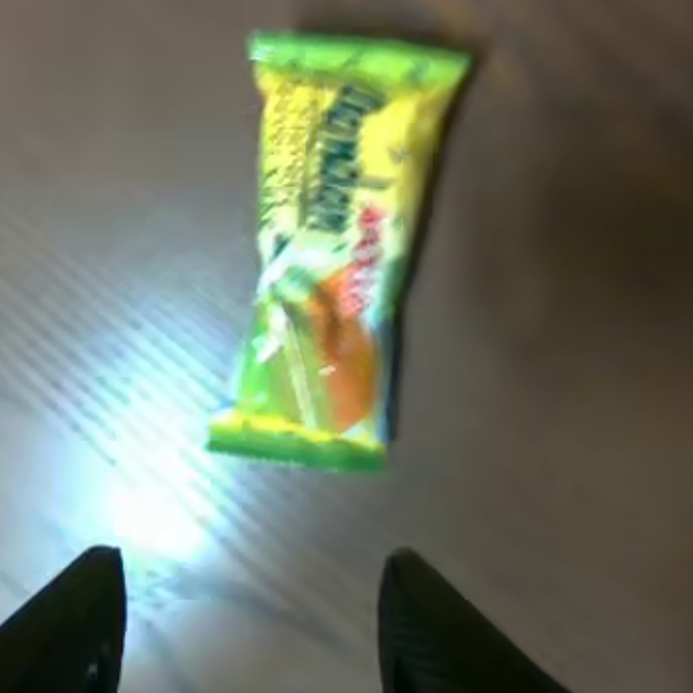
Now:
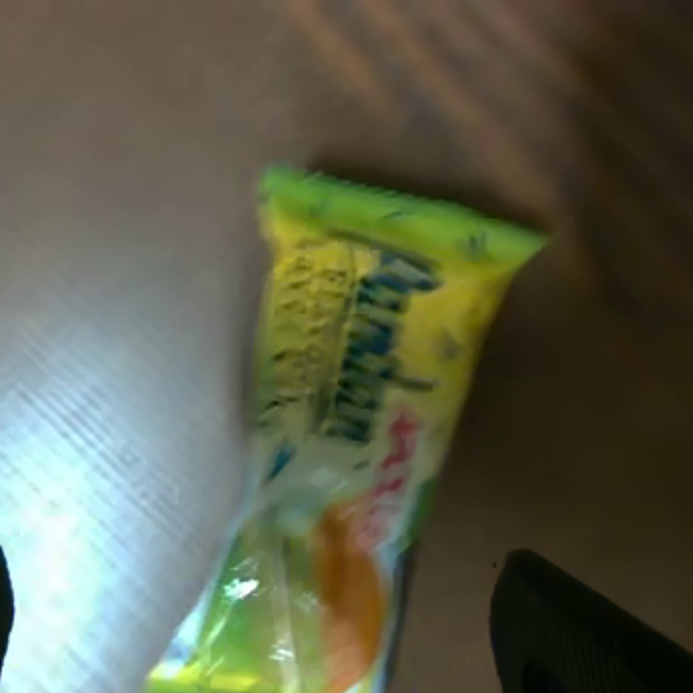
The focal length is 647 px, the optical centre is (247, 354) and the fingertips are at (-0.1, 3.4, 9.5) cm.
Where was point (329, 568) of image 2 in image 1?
[325, 329]
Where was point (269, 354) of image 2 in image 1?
[265, 172]
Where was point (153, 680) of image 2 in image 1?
[213, 424]
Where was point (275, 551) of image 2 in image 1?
[283, 317]
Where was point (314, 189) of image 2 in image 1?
[291, 46]
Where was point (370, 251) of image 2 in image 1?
[332, 87]
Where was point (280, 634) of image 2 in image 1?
[295, 381]
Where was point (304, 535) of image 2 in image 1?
[301, 301]
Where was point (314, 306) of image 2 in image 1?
[293, 133]
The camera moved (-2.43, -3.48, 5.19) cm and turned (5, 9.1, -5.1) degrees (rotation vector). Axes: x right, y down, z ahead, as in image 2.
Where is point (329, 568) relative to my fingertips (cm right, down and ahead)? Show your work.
Same point in image 1: (325, 329)
Lens distortion: small
With the camera's turn undone = (325, 329) rotated by (-5, -9.1, 5.1) degrees = (221, 388)
Disparity in y = 388 − 568 = -180 px
Pixels from centre = 388 − 354 = 34 px
Depth = (focal length × move down − pixels from centre × move ahead) ÷ disparity = (647 × (-3.48) − 34 × 5.19) ÷ (-180) = (-2251.56 − 176.46) ÷ (-180) = -2428.02 ÷ (-180) = 13.5 cm
Right of the camera = (x − centre x) × depth ÷ focal length = (329 − 247) × 13.5 ÷ 647 = 1.7 cm
Down from the camera = (y − centre y) × depth ÷ focal length = (568 − 354) × 13.5 ÷ 647 = 4.5 cm
Offset = (right, down, depth) − fingertips = (1.7, 4.5, 13.5) − (-0.1, 3.4, 9.5) = (1.8, 1.1, 4.0) cm
Between the fingers? no
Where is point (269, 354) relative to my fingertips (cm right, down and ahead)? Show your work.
Same point in image 1: (265, 172)
Lens distortion: small
With the camera's turn undone = (265, 172) rotated by (-5, -9.1, 5.1) degrees = (176, 228)
Disparity in y = 228 − 354 = -126 px
Pixels from centre = 228 − 354 = -126 px
Depth = (focal length × move down − pixels from centre × move ahead) ÷ disparity = (647 × (-3.48) − (-126) × 5.19) ÷ (-126) = (-2251.56 − (-653.94)) ÷ (-126) = -1597.62 ÷ (-126) = 12.7 cm
Right of the camera = (x − centre x) × depth ÷ focal length = (269 − 247) × 12.7 ÷ 647 = 0.4 cm
Down from the camera = (y − centre y) × depth ÷ focal length = (354 − 354) × 12.7 ÷ 647 = 0.0 cm
Offset = (right, down, depth) − fingertips = (0.4, 0.0, 12.7) − (-0.1, 3.4, 9.5) = (0.5, -3.4, 3.2) cm
Between the fingers? no
